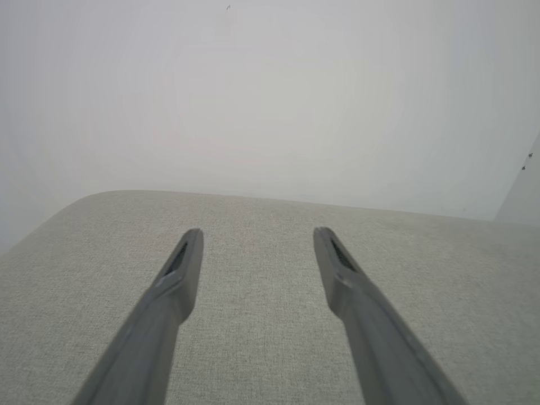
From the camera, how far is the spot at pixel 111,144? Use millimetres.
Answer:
Estimated at 653 mm.
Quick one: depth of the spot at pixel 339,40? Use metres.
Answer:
Looks like 0.58 m.
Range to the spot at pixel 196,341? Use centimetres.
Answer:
The spot at pixel 196,341 sits about 25 cm away.
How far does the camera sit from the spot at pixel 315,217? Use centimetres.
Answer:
Approximately 48 cm.
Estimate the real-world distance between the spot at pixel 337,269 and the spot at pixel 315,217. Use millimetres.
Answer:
About 402 mm, straight-line.
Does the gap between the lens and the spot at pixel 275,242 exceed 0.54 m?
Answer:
no
